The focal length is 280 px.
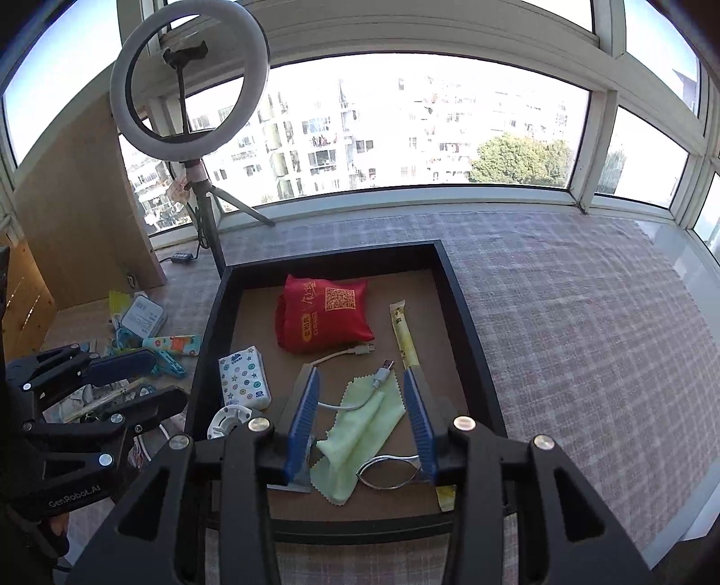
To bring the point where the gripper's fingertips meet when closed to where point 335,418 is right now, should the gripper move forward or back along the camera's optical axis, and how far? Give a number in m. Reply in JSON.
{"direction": "forward", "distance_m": 0.148}

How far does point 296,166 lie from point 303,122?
3.67 inches

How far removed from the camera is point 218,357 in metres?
0.31

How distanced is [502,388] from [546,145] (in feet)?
1.77

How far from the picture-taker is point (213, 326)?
31.5cm

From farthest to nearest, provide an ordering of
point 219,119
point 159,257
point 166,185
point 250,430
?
point 159,257 > point 166,185 > point 219,119 > point 250,430

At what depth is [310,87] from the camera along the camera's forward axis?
1.206 ft

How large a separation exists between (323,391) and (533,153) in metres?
0.63

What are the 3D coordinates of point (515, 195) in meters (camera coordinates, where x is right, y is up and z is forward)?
(0.345, 0.231, 0.521)

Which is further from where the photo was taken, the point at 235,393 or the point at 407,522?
the point at 235,393

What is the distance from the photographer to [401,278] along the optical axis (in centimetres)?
40.1

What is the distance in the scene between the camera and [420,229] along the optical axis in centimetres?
47.7

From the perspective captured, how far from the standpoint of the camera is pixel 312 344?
319mm

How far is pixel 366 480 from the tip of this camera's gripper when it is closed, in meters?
0.17

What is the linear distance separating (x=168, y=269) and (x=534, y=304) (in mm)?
681

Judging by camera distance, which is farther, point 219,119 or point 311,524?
point 219,119

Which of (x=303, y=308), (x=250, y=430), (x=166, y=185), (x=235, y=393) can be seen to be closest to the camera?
(x=250, y=430)

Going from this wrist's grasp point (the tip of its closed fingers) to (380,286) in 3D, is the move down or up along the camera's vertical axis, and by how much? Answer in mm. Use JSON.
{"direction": "up", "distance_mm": 54}

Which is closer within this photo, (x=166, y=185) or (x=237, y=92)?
(x=237, y=92)

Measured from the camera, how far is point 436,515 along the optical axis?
7.66 inches

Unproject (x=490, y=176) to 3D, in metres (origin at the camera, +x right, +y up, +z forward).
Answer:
(0.285, 0.271, 0.522)

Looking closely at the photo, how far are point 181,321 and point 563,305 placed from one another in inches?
23.99

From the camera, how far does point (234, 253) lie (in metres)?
0.49

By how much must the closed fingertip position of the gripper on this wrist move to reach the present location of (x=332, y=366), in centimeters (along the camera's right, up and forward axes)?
(-3.5, -4.3, 18.9)

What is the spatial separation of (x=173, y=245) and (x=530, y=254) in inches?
29.41

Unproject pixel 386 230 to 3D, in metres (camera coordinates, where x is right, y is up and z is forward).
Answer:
(0.045, 0.123, 0.482)

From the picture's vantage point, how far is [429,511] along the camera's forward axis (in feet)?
0.67
